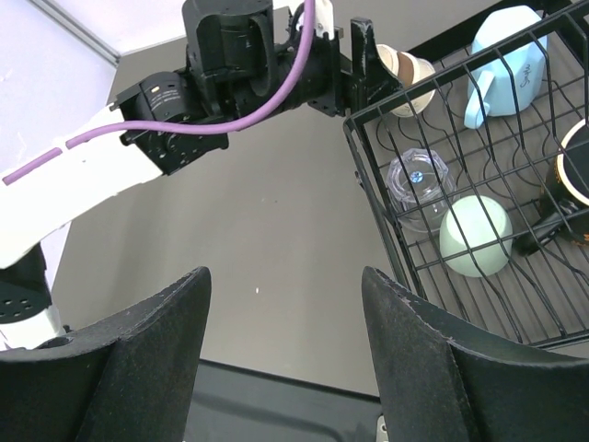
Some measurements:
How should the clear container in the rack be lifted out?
Gently, by its rim, without squeezing hard
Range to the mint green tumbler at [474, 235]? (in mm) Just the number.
349
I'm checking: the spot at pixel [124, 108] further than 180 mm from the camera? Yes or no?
yes
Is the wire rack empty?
No, it holds several items
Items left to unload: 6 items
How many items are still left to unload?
6 items
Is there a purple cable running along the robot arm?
Yes, there is
